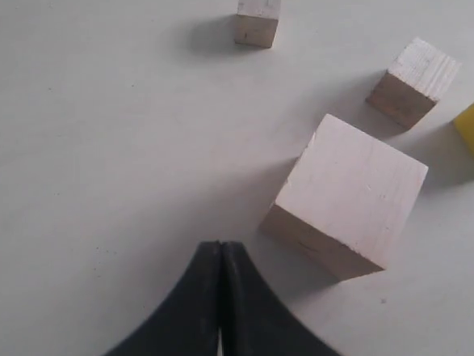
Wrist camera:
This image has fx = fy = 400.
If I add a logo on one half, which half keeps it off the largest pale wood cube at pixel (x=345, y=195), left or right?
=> left
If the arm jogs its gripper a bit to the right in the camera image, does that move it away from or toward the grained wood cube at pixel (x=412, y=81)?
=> toward
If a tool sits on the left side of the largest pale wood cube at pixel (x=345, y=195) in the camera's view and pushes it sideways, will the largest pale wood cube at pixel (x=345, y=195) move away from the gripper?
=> yes
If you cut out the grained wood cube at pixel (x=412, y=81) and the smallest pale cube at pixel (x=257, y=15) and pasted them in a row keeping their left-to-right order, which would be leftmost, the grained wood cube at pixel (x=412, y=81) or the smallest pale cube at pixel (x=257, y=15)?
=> the smallest pale cube
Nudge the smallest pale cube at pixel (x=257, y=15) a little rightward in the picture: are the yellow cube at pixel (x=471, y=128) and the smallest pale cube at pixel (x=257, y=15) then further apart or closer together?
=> closer together
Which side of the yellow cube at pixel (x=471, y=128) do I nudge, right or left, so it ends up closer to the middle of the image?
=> right
